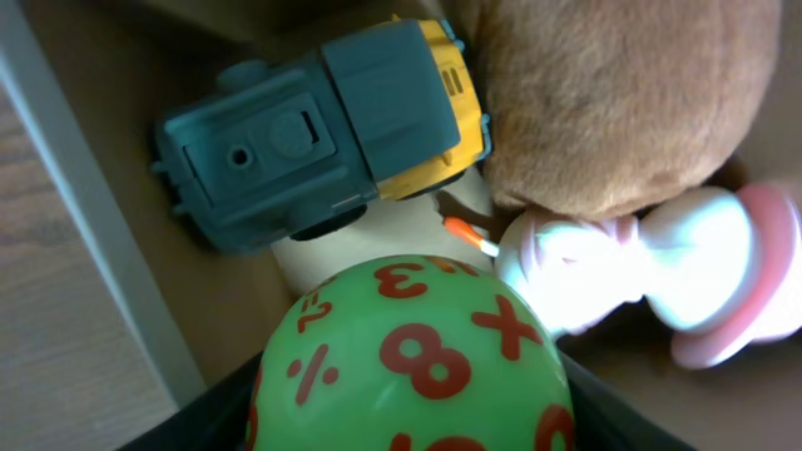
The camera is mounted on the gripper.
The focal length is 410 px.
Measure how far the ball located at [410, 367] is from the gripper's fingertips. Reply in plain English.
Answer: Straight-line range from the fingertips to the ball located at [410, 367]: 3.6 centimetres.
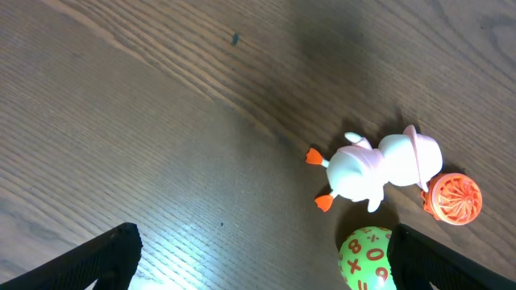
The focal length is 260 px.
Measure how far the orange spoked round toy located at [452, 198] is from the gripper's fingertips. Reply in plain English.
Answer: Straight-line range from the fingertips to the orange spoked round toy located at [452, 198]: 25.6 centimetres.
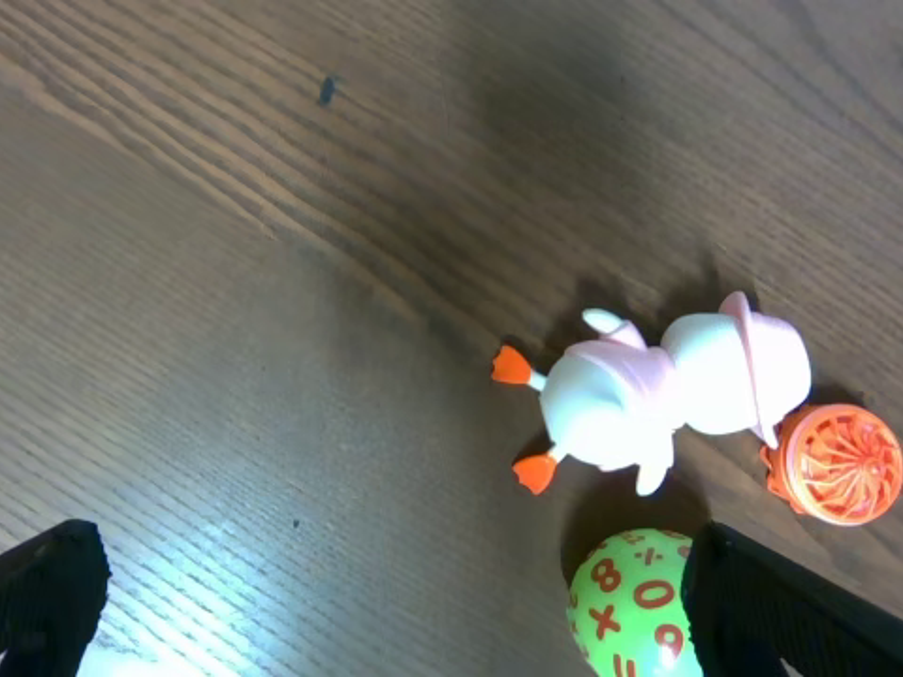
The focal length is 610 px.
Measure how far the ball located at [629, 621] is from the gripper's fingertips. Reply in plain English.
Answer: Straight-line range from the fingertips to the ball located at [629, 621]: 16.5 centimetres.
